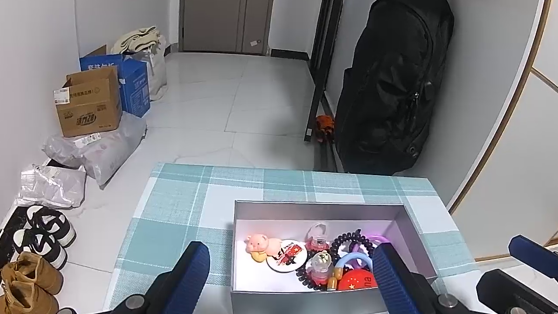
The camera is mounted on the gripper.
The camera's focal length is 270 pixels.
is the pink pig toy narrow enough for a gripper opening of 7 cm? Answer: yes
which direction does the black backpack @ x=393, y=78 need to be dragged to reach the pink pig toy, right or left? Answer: left
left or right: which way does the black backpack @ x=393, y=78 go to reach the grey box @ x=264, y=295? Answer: left
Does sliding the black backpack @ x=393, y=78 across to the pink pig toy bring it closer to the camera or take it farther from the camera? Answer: closer
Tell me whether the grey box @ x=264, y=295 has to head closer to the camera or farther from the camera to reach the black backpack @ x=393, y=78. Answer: farther
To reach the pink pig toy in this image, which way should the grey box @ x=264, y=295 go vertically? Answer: up
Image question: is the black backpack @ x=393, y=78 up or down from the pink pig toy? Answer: up
